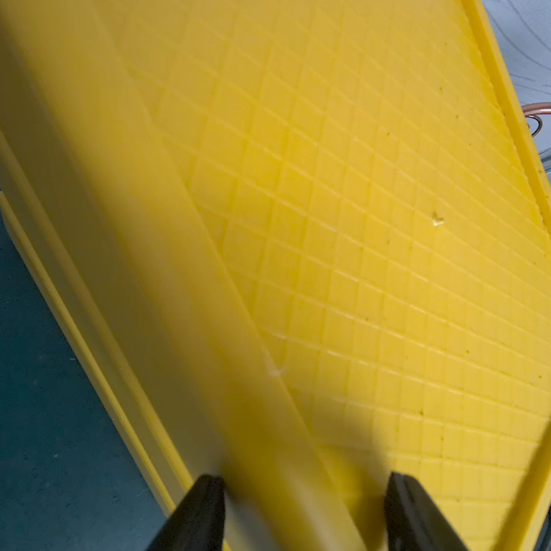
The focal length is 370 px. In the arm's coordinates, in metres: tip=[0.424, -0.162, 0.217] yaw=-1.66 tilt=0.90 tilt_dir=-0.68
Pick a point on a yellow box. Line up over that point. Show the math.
Yellow box: at (288, 235)
Where the gripper would land: (310, 498)
Gap right in the image ≈ -0.015 m
Gap up in the image ≈ 0.060 m
Image right, in the arm's axes = (cos(yaw), sin(yaw)) = (cos(-1.66), sin(-1.66)) = (-0.089, -0.996)
Image up, in the arm's axes = (-sin(yaw), cos(yaw)) = (0.996, -0.089)
Move = gap right × image right + gap up × image up = -0.015 × (-0.089, -0.996) + 0.060 × (0.996, -0.089) = (0.061, 0.010) m
New position = tip + move = (0.424, -0.162) + (0.061, 0.010) = (0.485, -0.152) m
Distance to move = √(0.061² + 0.010²) = 0.062 m
Lined up before the move (within 0.02 m)? 0.062 ≥ 0.02, so no
